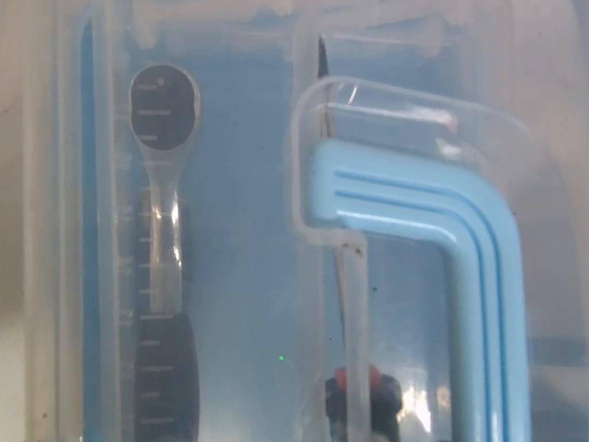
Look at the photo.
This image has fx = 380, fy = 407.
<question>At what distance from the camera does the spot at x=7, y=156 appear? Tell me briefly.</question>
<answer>Maybe 178 mm.</answer>
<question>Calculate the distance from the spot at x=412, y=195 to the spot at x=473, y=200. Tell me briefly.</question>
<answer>Straight line: 15 mm.</answer>
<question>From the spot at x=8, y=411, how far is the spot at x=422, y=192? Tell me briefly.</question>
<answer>212 mm or so.</answer>
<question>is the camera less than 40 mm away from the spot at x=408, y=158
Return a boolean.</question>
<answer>False</answer>
